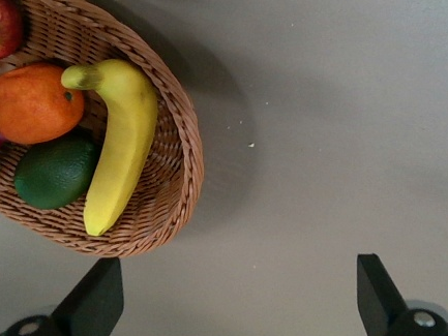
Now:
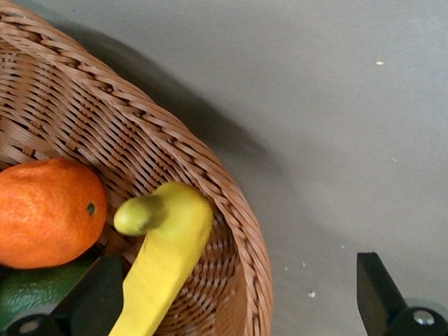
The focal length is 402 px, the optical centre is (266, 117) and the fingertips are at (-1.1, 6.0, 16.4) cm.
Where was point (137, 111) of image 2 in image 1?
[74, 8]
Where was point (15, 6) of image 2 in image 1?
out of view
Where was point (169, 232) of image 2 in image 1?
[109, 90]
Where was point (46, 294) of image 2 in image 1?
[50, 162]
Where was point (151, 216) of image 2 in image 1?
[86, 75]
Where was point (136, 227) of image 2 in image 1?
[75, 83]
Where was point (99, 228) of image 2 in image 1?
[80, 112]
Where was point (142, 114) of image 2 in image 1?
[79, 11]
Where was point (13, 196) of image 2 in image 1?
[7, 89]
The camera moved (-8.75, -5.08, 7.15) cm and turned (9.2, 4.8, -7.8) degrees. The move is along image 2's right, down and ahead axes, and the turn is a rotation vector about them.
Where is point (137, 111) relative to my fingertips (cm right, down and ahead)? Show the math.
Match in image 1: (74, 8)
Lens distortion: small
Corrected for the turn = (74, 8) rotated by (-9.2, -4.8, 7.8) degrees = (51, 44)
Parallax in x = 51 - 137 = -86 px
Pixels from centre = 51 - 266 = -215 px
Depth = (focal length * move right - pixels from centre * move ahead) / parallax = (402 * (-8.75) - (-215) * 7.15) / (-86) = (-3517.5 - (-1537.25)) / (-86) = -1980.25 / (-86) = 23.0 cm
Right of the camera = (x - centre x) * depth / focal length = (137 - 266) * 23.0 / 402 = -7.4 cm
Down from the camera = (y - centre y) * depth / focal length = (111 - 117) * 23.0 / 402 = -0.3 cm
Offset = (right, down, depth) - fingertips = (-7.4, -0.3, 23.0) - (-1.1, 6.0, 16.4) = (-6.3, -6.3, 6.6) cm
Between the fingers? no
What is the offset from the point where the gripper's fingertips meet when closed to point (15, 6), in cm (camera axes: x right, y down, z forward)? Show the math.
Match in image 1: out of view, so can't triangulate
Estimated depth ≈ 22.7 cm
Right of the camera ≈ -14.4 cm
Down from the camera ≈ -6.3 cm
Offset = (right, down, depth) - fingertips = (-14.4, -6.3, 22.7) - (-1.1, 6.0, 16.4) = (-13.3, -12.3, 6.3) cm
Between the fingers? no
